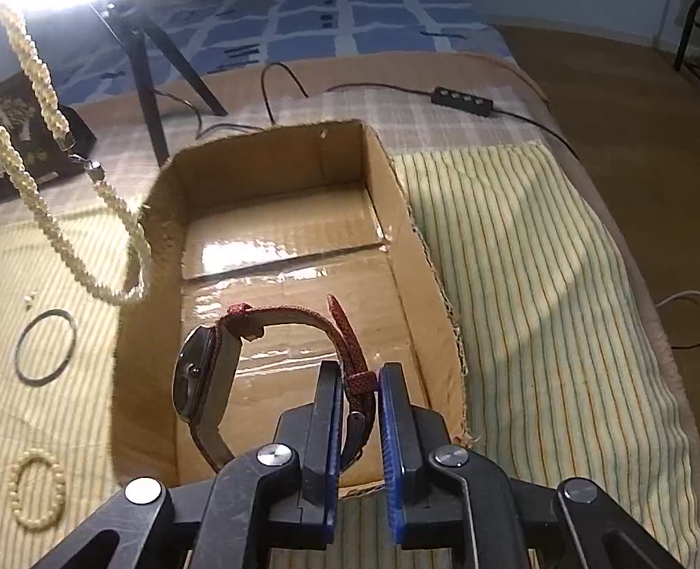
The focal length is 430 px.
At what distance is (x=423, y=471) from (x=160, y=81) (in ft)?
2.304

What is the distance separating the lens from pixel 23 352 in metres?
0.283

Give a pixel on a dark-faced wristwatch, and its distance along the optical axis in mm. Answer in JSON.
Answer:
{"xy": [205, 376], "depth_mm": 124}

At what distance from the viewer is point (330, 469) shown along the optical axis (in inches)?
3.04

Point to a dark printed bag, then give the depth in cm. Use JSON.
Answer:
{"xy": [35, 147], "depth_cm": 38.2}

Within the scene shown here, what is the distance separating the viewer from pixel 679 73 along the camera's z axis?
3.985 ft

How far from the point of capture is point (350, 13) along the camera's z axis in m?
0.704

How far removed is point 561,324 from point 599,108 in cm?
112.7

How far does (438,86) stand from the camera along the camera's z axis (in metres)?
0.466

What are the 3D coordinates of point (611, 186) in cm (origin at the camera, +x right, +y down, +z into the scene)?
(61.1, -22.1, 83.8)

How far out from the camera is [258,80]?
507mm

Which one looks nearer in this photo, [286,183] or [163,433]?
[163,433]

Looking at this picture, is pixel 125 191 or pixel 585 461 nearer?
pixel 585 461

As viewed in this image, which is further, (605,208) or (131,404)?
(605,208)

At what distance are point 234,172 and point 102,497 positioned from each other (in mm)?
268

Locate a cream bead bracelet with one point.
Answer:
(38, 490)

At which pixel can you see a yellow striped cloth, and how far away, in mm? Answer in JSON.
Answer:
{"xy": [516, 279], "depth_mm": 288}

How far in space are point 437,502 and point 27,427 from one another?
0.326 m

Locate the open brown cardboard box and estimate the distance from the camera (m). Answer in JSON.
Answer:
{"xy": [274, 169], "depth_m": 0.339}

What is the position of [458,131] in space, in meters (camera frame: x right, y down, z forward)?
(0.112, -0.156, 0.405)

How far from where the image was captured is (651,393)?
22.8 cm

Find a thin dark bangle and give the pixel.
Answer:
[47,346]

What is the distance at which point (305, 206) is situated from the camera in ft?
1.122
